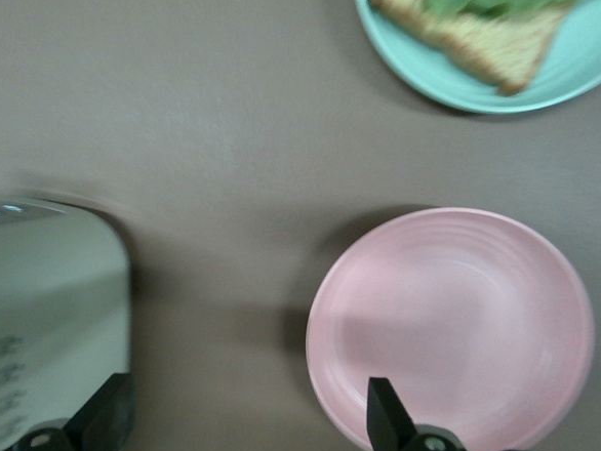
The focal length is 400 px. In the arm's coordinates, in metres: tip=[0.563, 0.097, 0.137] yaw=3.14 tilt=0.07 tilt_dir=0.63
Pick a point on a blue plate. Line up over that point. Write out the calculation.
Blue plate: at (570, 70)
Spot straight below the gripper: (273, 305)
Offset right in the picture ≈ 0.199 m
Offset up in the picture ≈ 0.160 m
Picture right, in the arm's axes = (cos(yaw), sin(yaw)) = (cos(3.14), sin(3.14)) = (-1.000, 0.002)
Picture up, in the arm's axes = (-sin(yaw), cos(yaw)) = (-0.002, -1.000)
Move = offset right · picture right + offset up · picture up = 0.199 · (-1.000, 0.002) + 0.160 · (-0.002, -1.000) = (-0.199, -0.160) m
Goal = tip + move = (0.563, 0.097) + (-0.199, -0.160) = (0.364, -0.063) m
Length of the move = √((-0.199)² + (-0.160)²) = 0.255 m
Already lined up (within 0.02 m)? 0.255 ≥ 0.02, so no
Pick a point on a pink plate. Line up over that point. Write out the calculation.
Pink plate: at (451, 302)
Spot straight below the gripper: (273, 305)
Offset right in the picture ≈ 0.133 m
Offset up in the picture ≈ 0.001 m
Picture right, in the arm's axes = (cos(yaw), sin(yaw)) = (cos(3.14), sin(3.14)) = (-1.000, 0.002)
Picture up, in the arm's axes = (-sin(yaw), cos(yaw)) = (-0.002, -1.000)
Move = offset right · picture right + offset up · picture up = 0.133 · (-1.000, 0.002) + 0.001 · (-0.002, -1.000) = (-0.133, -0.001) m
Goal = tip + move = (0.563, 0.097) + (-0.133, -0.001) = (0.430, 0.096) m
Length of the move = √((-0.133)² + (-0.001)²) = 0.133 m
Already lined up (within 0.02 m)? 0.133 ≥ 0.02, so no
